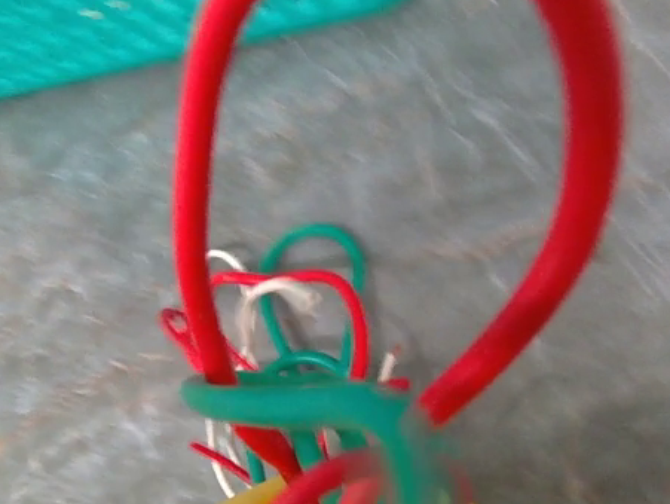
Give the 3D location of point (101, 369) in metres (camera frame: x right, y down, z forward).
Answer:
(-0.067, 0.034, 0.166)

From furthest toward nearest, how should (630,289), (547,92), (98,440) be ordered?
(98,440) → (547,92) → (630,289)

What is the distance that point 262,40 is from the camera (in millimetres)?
174

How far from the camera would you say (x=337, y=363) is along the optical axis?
0.134m

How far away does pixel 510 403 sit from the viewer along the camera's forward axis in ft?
0.380

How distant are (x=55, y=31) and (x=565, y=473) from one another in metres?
0.170

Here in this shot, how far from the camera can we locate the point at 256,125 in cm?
16.9

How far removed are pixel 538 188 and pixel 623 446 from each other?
0.185 ft

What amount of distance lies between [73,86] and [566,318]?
0.605 ft

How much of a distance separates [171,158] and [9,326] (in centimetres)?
7.7

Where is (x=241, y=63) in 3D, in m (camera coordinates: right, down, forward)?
(-0.028, -0.057, 0.180)

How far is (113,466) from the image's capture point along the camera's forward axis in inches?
6.07

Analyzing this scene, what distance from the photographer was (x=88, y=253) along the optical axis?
184 millimetres

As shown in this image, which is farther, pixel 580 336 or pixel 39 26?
pixel 39 26

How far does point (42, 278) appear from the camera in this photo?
0.189 metres

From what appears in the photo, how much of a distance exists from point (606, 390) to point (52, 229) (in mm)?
172

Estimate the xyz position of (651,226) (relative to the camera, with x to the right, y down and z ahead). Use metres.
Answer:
(0.064, -0.005, 0.114)

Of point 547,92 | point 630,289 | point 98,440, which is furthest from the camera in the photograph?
point 98,440

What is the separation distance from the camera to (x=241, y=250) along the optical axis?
158mm

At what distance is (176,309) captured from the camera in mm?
161

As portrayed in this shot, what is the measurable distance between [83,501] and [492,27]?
0.163 m

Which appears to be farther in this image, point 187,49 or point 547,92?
point 187,49

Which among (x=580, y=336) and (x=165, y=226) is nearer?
(x=580, y=336)
